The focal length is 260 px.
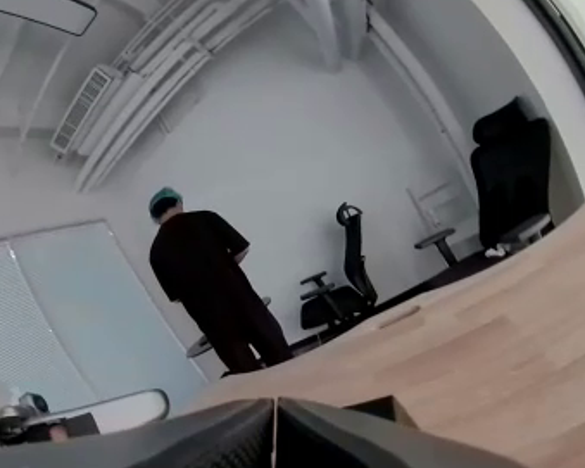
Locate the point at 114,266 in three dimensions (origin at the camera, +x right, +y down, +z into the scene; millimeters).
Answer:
(-1806, 293, 2304)

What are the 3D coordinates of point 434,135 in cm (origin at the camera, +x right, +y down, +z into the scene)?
(108.3, -77.4, 187.4)

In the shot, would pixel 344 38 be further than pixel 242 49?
No

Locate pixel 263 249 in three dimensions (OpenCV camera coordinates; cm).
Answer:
(-26.4, 13.7, 233.8)

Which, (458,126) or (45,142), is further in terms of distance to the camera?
(45,142)

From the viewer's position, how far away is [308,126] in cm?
217.0

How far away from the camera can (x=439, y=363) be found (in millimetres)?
347

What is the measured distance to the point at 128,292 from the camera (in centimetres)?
229.7

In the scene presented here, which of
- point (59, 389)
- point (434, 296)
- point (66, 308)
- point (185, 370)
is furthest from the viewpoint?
point (185, 370)

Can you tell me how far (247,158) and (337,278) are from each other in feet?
4.37

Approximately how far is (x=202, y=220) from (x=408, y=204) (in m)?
1.57

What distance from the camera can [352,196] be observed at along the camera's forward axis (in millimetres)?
2141

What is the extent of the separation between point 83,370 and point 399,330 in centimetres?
229.0

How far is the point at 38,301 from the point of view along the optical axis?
1.49 m

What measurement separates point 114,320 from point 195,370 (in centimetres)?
103.9

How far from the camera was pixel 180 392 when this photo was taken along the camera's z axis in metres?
2.15

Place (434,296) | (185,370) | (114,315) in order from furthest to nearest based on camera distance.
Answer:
(185,370) > (114,315) > (434,296)

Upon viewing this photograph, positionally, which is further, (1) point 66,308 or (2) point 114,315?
(2) point 114,315

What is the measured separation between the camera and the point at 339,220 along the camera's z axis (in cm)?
199.9

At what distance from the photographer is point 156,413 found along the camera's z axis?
144 mm

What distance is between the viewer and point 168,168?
2493mm

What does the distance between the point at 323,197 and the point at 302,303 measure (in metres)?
0.94

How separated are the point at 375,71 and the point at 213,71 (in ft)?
4.86
